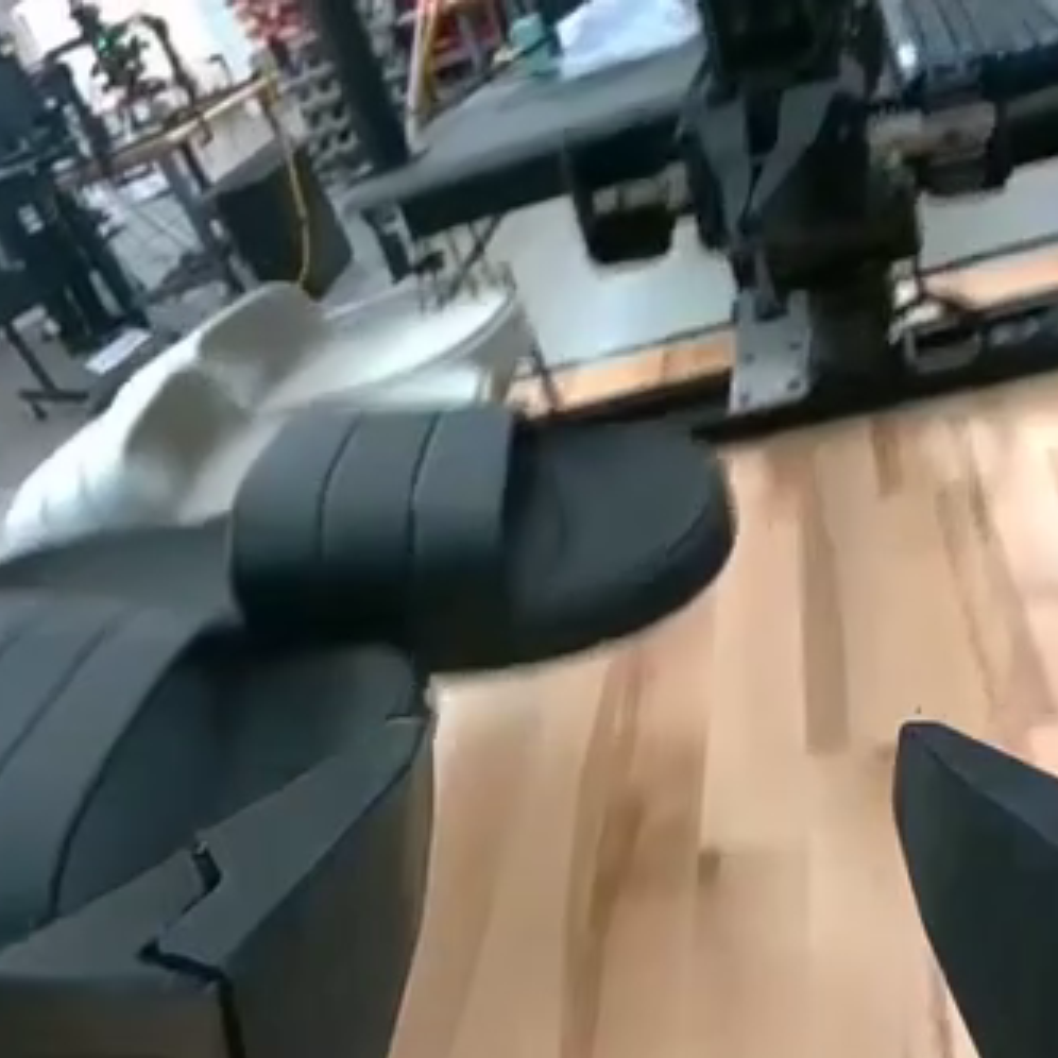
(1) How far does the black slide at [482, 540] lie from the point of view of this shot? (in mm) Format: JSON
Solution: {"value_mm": 292}
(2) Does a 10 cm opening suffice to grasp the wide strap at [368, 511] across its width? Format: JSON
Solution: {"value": true}
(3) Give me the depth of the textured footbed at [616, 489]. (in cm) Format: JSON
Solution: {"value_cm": 32.7}
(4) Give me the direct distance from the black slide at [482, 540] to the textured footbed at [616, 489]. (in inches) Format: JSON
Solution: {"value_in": 2.2}
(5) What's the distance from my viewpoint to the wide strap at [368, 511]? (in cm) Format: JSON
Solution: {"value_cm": 29.8}
